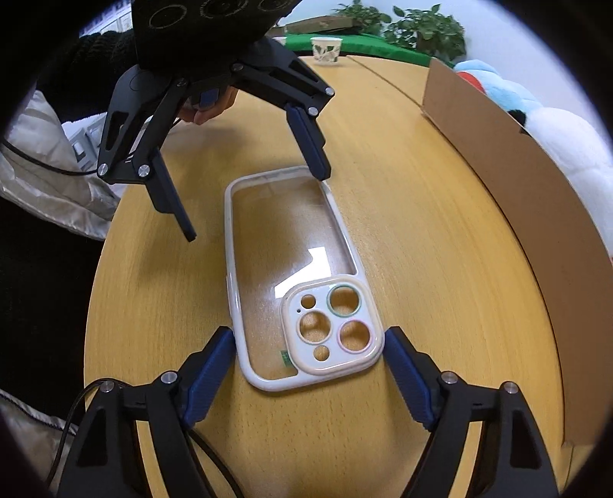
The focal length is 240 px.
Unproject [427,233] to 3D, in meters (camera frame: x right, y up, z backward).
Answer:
(0.089, 0.024, -0.159)

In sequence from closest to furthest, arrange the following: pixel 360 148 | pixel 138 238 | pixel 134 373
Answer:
pixel 134 373
pixel 138 238
pixel 360 148

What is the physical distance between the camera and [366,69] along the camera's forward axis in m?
0.38

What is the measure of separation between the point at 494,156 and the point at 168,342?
288 millimetres

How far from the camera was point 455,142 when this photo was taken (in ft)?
0.66

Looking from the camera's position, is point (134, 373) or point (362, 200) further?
point (362, 200)

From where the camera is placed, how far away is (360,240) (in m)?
0.15

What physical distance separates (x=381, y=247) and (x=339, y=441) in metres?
0.12

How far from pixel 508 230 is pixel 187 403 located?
261mm

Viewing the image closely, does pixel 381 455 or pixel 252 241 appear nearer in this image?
pixel 381 455

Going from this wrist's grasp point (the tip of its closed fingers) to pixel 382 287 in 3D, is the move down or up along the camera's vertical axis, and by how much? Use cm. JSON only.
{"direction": "up", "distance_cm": 2.3}

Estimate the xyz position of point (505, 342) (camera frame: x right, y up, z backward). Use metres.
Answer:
(0.139, -0.054, -0.117)

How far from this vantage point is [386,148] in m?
0.21

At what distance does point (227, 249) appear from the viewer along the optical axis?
0.15 meters

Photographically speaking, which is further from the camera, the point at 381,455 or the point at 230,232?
the point at 230,232

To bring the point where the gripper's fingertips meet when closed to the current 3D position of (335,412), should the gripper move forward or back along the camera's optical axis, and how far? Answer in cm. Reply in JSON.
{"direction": "back", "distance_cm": 2.4}

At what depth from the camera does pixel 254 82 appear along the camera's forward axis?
0.10 meters

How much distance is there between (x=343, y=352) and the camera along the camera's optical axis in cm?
11.1

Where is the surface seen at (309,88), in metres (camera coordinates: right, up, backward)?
(0.001, 0.114, -0.122)

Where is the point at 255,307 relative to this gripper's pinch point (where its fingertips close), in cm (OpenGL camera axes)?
(-3.1, 1.2, -0.3)

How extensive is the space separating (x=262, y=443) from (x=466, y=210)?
0.753 ft

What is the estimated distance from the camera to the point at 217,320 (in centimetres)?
13.0

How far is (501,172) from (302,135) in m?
0.17

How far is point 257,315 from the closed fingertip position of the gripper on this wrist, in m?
0.03

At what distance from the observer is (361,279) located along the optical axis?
5.23 inches

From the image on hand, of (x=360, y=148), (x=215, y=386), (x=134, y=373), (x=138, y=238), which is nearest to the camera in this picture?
(x=215, y=386)

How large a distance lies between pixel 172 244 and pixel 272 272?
0.276ft
